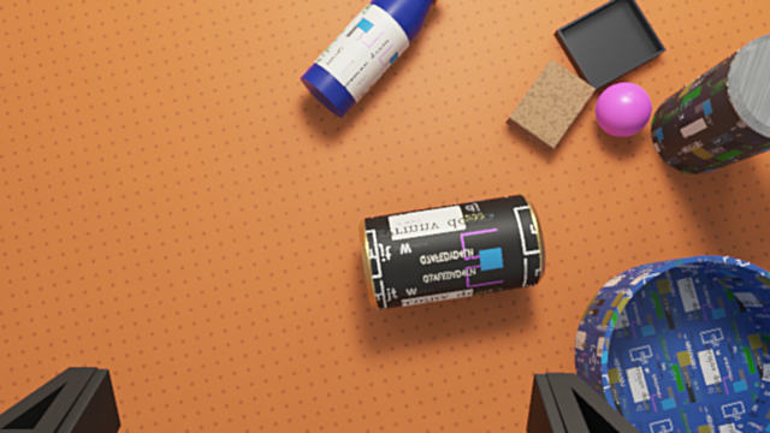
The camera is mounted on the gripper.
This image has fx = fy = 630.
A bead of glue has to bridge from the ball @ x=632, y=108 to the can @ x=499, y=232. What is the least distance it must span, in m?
0.08 m
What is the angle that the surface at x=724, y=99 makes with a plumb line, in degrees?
1 degree
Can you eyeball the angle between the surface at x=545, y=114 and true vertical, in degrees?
90 degrees
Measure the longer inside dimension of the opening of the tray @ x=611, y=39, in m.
0.06 m
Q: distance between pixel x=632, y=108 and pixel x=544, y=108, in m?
0.06 m
